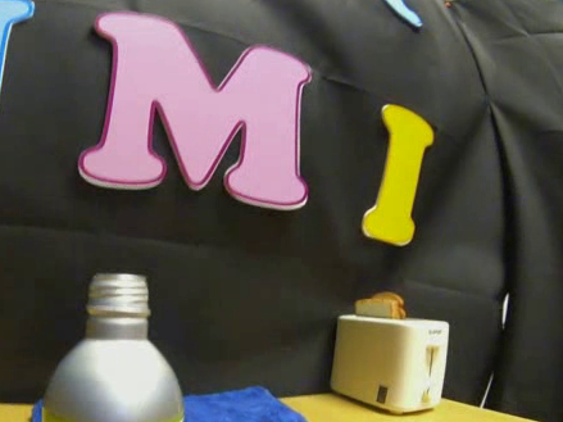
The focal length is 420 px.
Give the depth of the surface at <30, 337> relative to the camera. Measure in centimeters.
35.5 centimeters.
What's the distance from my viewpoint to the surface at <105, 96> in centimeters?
44.2 centimeters.
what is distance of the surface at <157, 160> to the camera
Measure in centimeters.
46.1 centimeters.
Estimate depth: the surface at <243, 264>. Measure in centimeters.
51.9 centimeters.
